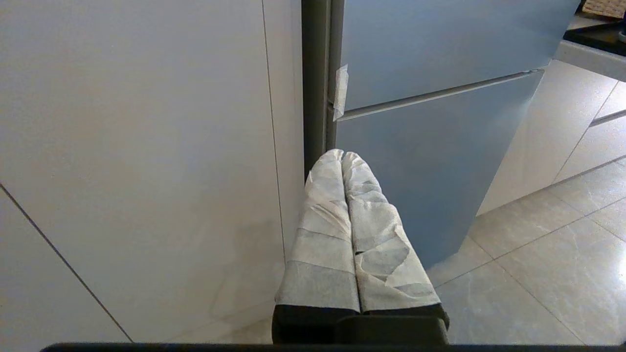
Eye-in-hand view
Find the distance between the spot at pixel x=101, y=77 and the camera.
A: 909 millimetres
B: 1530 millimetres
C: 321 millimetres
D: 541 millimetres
D

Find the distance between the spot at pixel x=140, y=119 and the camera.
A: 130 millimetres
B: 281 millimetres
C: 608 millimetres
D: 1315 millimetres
C

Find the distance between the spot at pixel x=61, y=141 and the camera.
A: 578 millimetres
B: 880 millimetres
A

